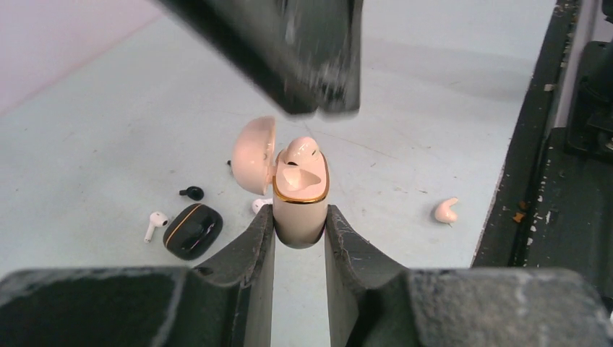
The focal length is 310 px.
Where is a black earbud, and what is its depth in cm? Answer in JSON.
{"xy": [194, 191], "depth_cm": 32.9}
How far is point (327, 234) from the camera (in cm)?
11.7
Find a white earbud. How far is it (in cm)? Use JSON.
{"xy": [158, 220], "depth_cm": 31.0}
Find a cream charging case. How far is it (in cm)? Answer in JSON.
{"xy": [298, 181], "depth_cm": 11.9}
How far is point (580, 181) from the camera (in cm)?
27.6
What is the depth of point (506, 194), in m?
0.290
